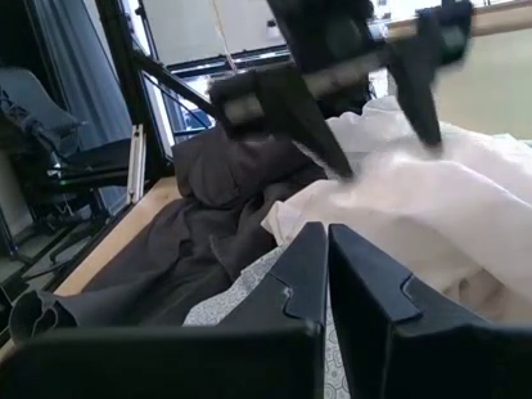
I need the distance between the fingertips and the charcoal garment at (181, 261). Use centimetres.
35.3
